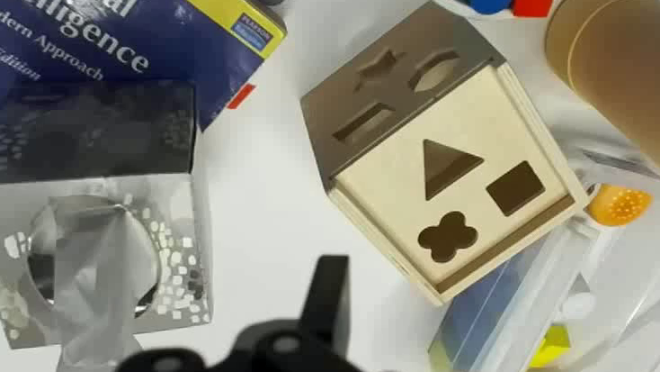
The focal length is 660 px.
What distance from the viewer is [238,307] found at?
65.2cm

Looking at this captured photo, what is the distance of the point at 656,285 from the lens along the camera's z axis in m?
0.736

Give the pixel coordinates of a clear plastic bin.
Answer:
(486, 340)

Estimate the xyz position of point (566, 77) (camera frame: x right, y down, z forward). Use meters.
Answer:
(0.190, -0.087, 0.517)

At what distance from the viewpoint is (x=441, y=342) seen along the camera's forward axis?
27.71 inches

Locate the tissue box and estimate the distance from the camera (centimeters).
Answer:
[91,239], 35.2 centimeters

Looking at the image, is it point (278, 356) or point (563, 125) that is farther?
point (563, 125)

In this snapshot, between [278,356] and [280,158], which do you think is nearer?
[278,356]

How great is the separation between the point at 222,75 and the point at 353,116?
0.095 m

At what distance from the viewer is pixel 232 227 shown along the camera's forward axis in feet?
1.967

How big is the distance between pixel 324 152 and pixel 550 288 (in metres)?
0.257

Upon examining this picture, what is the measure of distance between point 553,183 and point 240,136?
0.828ft

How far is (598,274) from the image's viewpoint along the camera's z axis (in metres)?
0.712

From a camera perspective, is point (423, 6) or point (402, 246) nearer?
point (402, 246)

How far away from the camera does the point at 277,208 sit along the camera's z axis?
1.958ft

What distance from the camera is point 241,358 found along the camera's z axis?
11.8cm

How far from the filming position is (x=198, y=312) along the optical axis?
1.345 feet

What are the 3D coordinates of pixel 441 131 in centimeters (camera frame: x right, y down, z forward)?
(7.3, -3.6, 42.3)

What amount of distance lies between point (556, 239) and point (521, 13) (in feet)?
0.653
